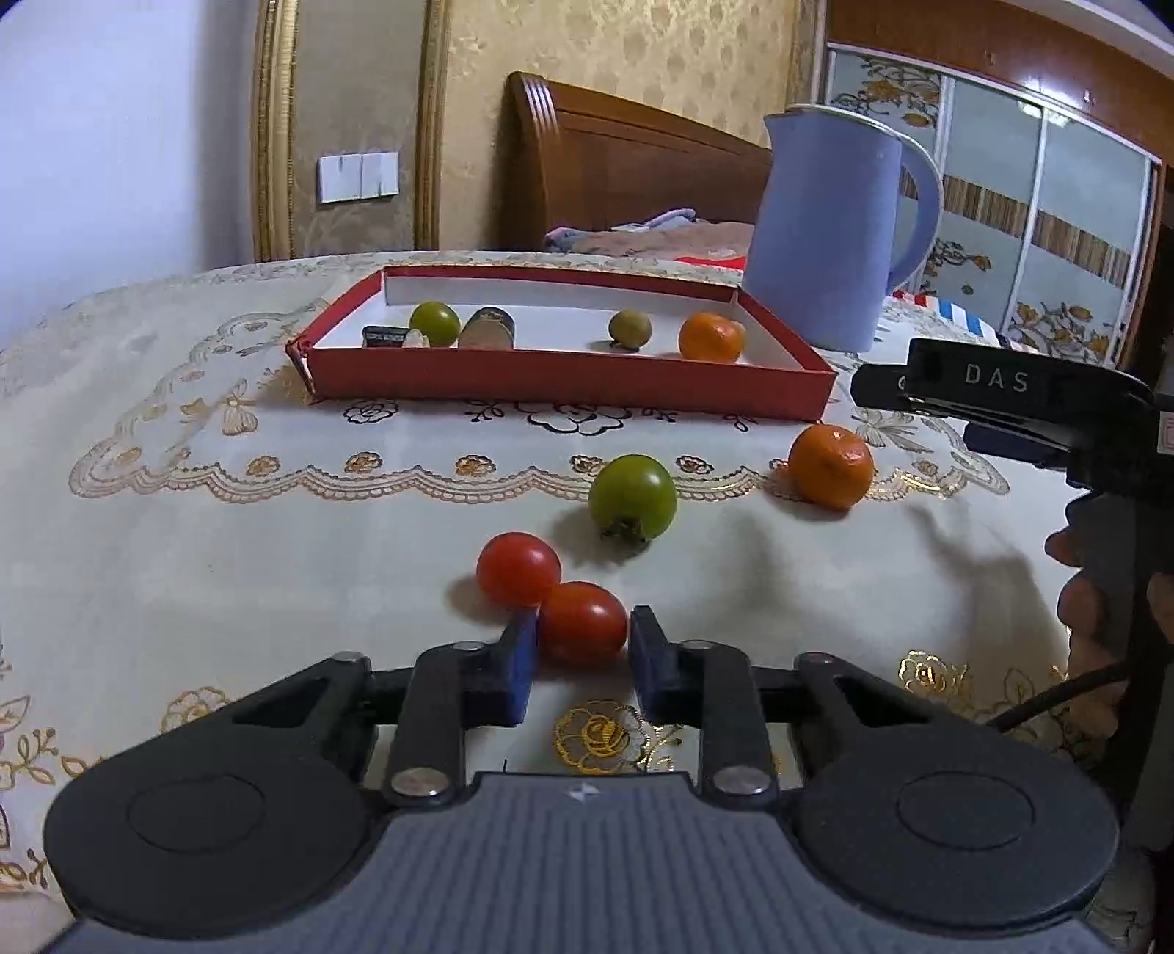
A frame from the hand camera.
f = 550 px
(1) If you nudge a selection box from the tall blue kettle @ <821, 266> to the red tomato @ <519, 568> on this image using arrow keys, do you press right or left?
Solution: left
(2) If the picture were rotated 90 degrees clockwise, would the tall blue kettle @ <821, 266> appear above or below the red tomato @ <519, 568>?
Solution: below
